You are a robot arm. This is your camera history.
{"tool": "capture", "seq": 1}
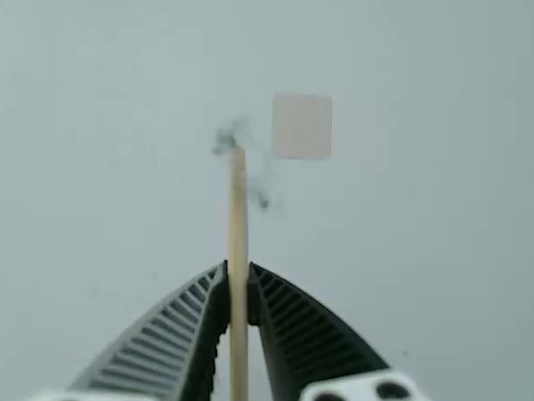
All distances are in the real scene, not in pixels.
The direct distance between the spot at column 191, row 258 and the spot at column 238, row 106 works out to 13.1 centimetres.
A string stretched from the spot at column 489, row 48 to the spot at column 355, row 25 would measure 13.8 centimetres.
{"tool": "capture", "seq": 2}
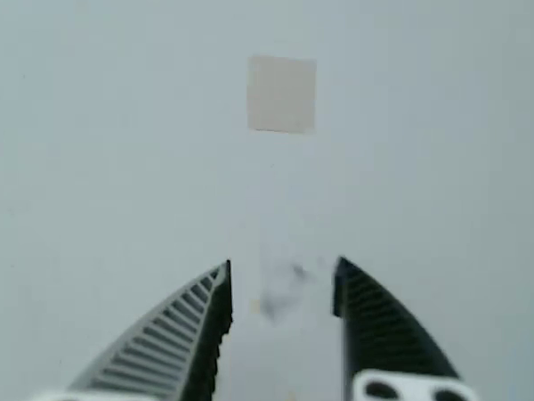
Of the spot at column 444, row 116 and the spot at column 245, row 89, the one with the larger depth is the spot at column 444, row 116.
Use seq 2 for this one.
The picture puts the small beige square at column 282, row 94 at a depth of 30.1 centimetres.
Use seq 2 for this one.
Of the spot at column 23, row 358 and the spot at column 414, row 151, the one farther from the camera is the spot at column 414, row 151.
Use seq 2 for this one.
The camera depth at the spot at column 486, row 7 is 33.9 centimetres.
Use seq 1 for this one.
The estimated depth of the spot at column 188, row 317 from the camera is 9.5 centimetres.
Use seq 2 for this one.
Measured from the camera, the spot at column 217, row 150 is 29.4 centimetres away.
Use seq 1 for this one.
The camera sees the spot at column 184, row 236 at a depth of 33.0 centimetres.
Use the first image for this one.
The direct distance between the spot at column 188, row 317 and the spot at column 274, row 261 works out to 25.9 centimetres.
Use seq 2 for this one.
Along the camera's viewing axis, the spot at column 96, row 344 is 28.9 centimetres out.
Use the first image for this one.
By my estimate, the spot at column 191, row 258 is 33.3 centimetres from the camera.
